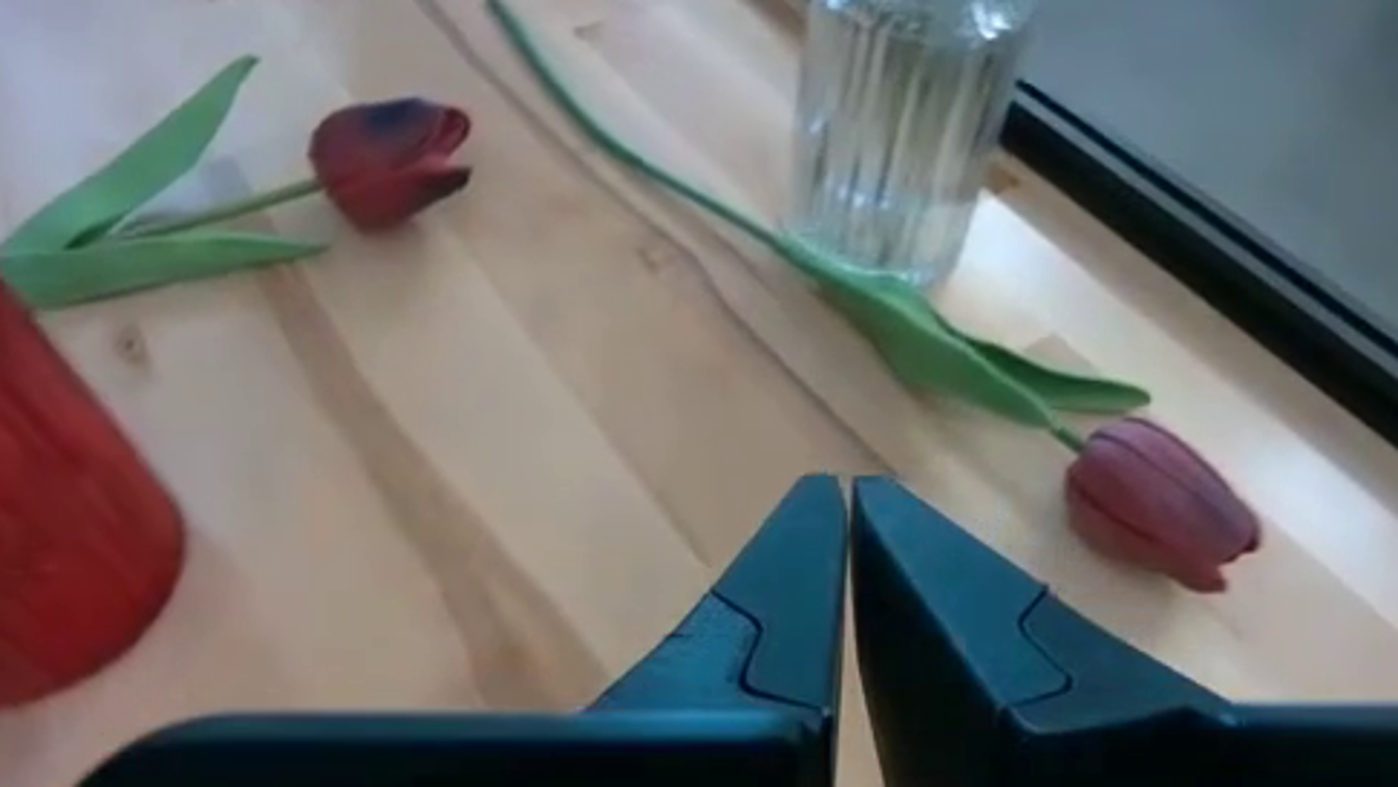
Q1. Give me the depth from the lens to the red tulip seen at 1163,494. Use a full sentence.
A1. From where the picture was taken, the red tulip seen at 1163,494 is about 8.5in away.

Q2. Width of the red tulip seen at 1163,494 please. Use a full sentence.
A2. Edge to edge, the red tulip seen at 1163,494 spans 1.6in.

